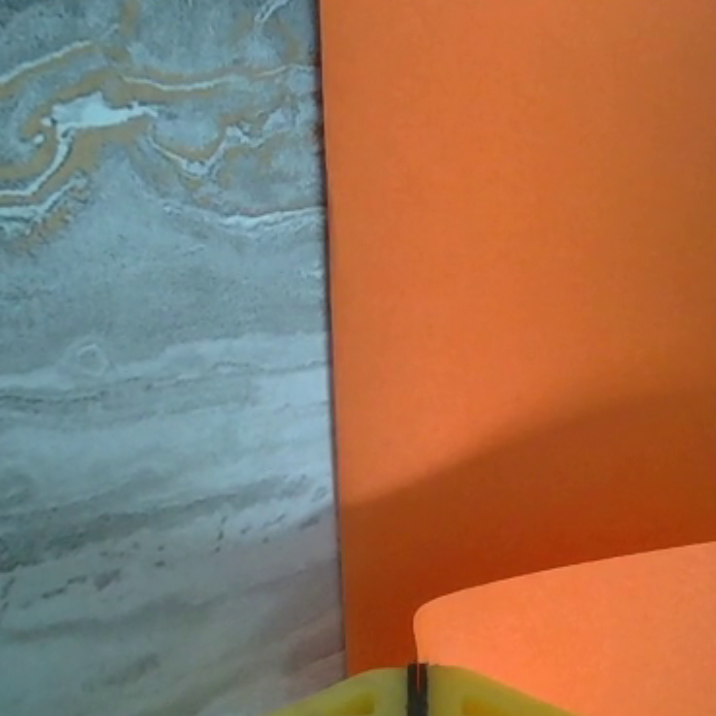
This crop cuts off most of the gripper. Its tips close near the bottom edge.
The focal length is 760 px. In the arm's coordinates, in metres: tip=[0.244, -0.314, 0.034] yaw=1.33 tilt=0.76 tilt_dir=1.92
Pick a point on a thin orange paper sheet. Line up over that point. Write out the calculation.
Thin orange paper sheet: at (660, 307)
Spot straight below the gripper: (323, 662)
Offset right in the picture ≈ 0.049 m
Offset up in the picture ≈ 0.052 m
Picture right, in the arm's axes = (cos(yaw), sin(yaw)) = (cos(1.33), sin(1.33)) = (0.238, 0.971)
Picture up, in the arm's axes = (-sin(yaw), cos(yaw)) = (-0.971, 0.238)
Move = offset right × picture right + offset up × picture up = 0.049 × (0.238, 0.971) + 0.052 × (-0.971, 0.238) = (-0.039, 0.060) m
New position = tip + move = (0.244, -0.314) + (-0.039, 0.060) = (0.205, -0.254) m
Distance to move = √((-0.039)² + 0.060²) = 0.072 m
Lined up before the move (within 0.02 m)? 0.072 ≥ 0.02, so no
